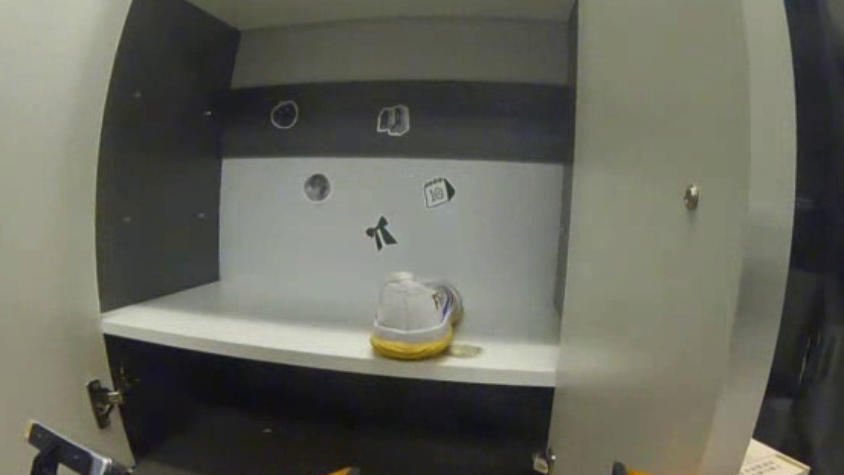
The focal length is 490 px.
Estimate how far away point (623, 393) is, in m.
0.20
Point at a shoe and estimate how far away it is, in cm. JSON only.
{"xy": [417, 310], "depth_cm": 38.2}
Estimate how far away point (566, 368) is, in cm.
34.3
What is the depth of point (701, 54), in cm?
12.8
